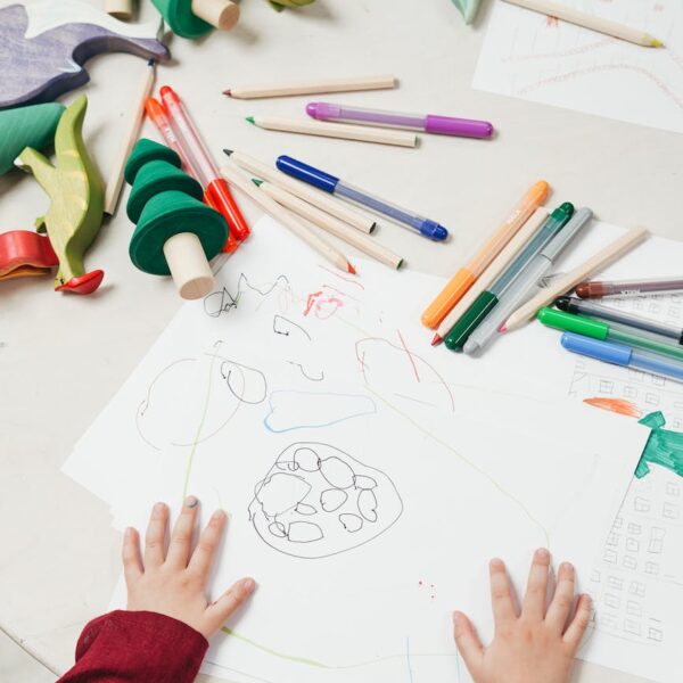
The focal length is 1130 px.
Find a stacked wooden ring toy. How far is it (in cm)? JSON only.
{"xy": [171, 220], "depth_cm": 79.3}
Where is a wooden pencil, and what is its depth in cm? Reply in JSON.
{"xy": [336, 130], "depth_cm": 88.3}
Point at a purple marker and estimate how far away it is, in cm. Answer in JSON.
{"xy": [402, 121], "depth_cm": 88.1}
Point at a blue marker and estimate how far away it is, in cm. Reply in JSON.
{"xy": [360, 197], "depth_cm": 85.2}
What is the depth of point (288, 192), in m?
0.862
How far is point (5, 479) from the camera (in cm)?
78.4
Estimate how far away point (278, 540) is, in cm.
74.3
